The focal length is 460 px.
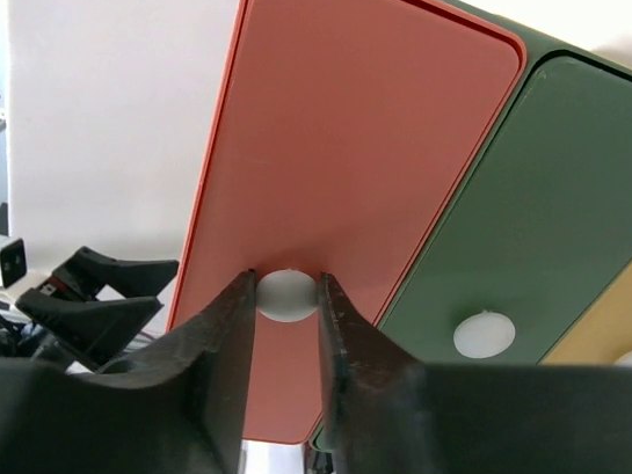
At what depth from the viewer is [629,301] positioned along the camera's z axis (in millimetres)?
165

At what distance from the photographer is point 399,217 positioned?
13.6 cm

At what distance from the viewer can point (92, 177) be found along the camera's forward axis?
2.385 feet

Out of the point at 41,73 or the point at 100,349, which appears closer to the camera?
the point at 100,349

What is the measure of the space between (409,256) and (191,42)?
0.592 m

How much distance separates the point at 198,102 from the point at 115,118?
13.1 cm

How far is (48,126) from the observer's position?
675 millimetres

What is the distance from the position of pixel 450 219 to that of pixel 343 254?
0.112 feet

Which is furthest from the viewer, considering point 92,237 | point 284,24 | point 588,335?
point 92,237

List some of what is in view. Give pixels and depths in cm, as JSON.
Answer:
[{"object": "orange top drawer", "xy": [364, 168], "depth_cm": 12.6}]

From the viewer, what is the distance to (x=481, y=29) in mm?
107

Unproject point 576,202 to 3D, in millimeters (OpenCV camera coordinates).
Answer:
(79, -11, 138)

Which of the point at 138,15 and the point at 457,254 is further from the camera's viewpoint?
the point at 138,15

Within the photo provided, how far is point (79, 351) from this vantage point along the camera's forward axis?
0.408 m

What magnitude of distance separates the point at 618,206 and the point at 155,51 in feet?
2.088

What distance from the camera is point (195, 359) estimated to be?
0.250 feet

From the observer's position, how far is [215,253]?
141mm

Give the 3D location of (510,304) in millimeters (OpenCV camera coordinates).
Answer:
(68, 23, 161)
